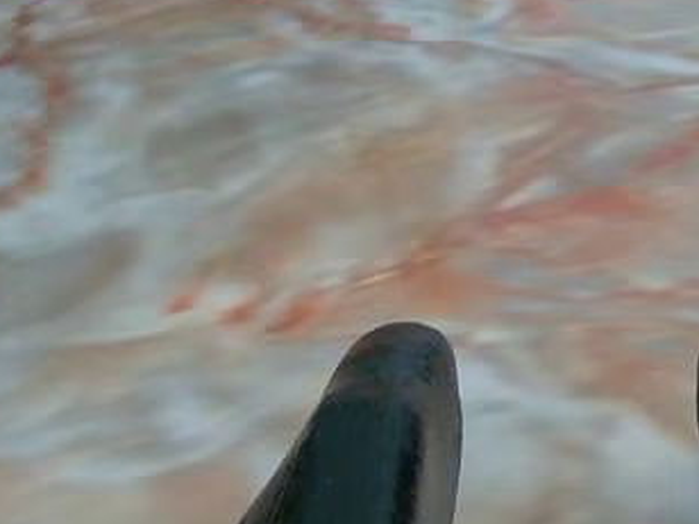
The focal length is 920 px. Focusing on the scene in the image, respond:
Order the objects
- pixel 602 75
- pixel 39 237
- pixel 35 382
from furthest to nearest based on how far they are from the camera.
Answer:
pixel 602 75, pixel 39 237, pixel 35 382

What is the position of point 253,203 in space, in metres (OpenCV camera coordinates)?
(-0.036, -0.022, 0.368)

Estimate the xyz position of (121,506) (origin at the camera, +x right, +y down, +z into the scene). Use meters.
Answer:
(-0.054, 0.059, 0.232)

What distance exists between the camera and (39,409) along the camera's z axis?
0.893ft

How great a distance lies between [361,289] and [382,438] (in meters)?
0.230

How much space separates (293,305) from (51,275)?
0.315 feet

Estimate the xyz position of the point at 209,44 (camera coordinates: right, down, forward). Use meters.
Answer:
(-0.081, -0.128, 0.566)

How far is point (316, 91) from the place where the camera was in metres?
0.471

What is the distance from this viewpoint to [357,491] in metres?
0.066

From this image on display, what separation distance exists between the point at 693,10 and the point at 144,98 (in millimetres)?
306

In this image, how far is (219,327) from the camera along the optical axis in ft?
0.969

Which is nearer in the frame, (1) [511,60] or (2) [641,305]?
(2) [641,305]

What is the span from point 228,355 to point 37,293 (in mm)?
87

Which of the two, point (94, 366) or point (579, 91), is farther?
point (579, 91)

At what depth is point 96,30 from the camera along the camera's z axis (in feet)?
2.049

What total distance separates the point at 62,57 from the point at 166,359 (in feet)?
1.151

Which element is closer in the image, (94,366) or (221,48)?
(94,366)

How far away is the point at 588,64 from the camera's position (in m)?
0.455

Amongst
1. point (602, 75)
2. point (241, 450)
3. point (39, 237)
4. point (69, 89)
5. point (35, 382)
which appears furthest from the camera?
point (69, 89)

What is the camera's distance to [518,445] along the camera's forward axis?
0.227 m

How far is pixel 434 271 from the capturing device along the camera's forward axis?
0.999ft

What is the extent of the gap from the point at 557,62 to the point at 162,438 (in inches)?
11.86

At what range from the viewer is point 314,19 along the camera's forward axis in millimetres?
590
